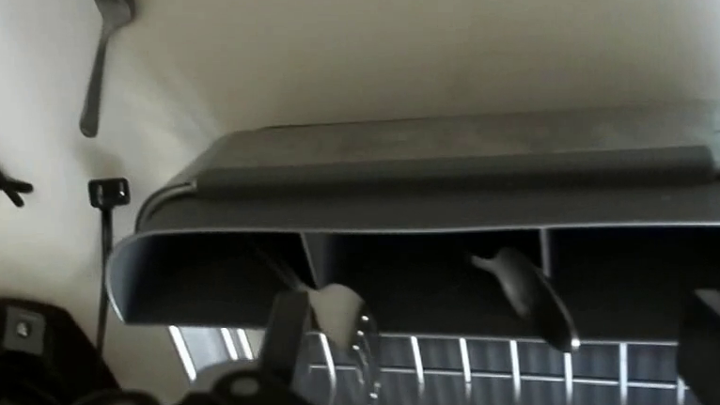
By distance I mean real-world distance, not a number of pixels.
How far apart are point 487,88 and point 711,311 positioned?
0.824 feet

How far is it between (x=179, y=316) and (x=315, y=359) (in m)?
0.155

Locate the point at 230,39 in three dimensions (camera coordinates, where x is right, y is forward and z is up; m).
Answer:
(-0.076, 0.413, 0.096)

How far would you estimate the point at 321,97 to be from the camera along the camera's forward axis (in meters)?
0.413

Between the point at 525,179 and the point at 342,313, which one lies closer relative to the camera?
the point at 525,179

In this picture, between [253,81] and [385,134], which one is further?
[253,81]

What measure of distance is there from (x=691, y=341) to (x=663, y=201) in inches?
3.03

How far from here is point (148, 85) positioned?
446mm

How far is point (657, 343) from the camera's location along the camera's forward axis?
0.779ft

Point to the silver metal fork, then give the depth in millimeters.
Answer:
(336, 310), 286 millimeters

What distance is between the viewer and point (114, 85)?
453 mm

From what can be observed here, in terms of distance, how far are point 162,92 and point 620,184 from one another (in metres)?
0.309

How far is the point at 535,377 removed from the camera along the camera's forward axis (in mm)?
405

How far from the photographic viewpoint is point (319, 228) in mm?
259

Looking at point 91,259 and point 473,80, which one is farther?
point 91,259

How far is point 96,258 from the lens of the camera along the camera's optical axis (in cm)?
53.4

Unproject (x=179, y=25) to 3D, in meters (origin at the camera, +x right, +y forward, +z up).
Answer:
(-0.108, 0.419, 0.105)

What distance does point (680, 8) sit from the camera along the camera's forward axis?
13.11 inches
